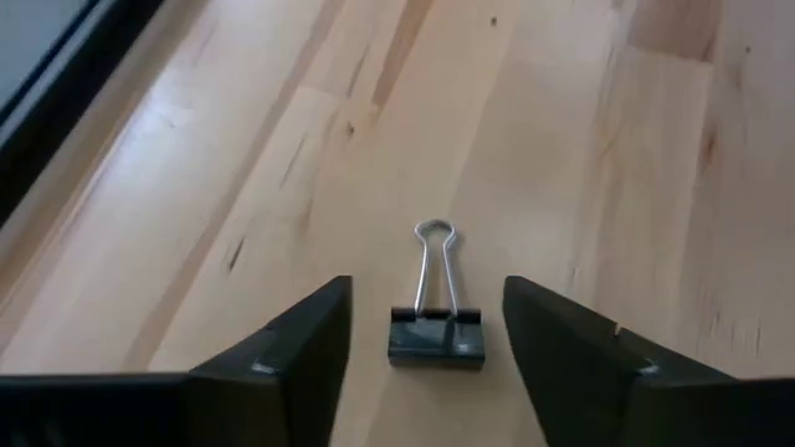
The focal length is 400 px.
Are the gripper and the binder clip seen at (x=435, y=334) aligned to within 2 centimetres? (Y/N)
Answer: N.
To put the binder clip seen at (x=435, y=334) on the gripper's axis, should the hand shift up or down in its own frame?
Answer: down
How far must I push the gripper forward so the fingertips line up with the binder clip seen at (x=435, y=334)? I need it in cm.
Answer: 2.7
